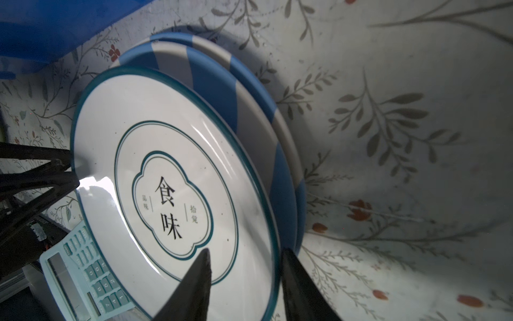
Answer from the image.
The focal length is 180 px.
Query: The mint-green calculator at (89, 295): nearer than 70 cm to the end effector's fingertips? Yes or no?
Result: Yes.
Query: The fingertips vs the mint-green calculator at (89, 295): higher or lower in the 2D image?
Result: Higher.
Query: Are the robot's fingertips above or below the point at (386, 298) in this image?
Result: Above.
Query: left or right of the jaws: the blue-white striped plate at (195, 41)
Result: Left.
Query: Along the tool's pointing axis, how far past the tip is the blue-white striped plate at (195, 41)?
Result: 6.1 cm.
